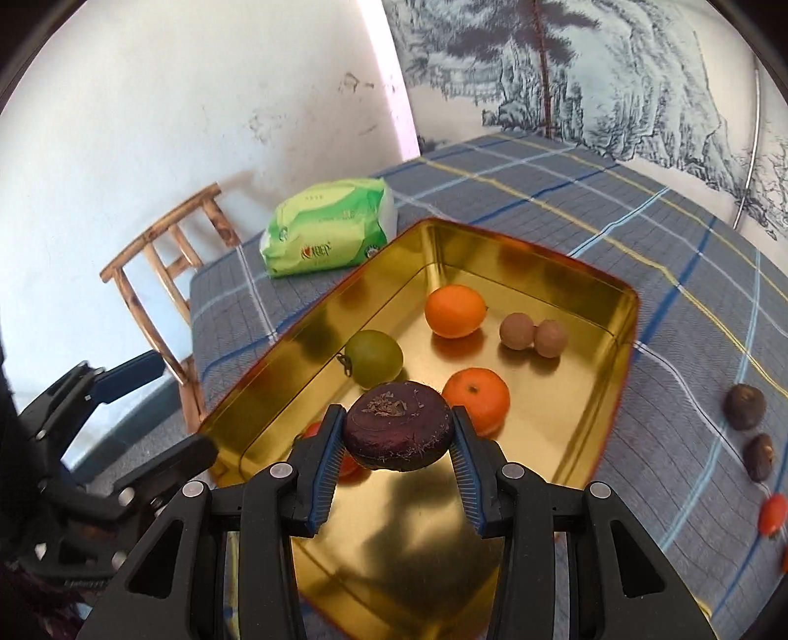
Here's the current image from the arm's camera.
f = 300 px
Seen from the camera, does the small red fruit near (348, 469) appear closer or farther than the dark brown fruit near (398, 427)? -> Farther.
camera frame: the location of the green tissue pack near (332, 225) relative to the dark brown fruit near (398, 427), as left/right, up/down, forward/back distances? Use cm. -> 5.7 cm left / 13.0 cm up / 15.9 cm forward.
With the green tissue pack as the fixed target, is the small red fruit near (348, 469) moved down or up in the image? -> Up.
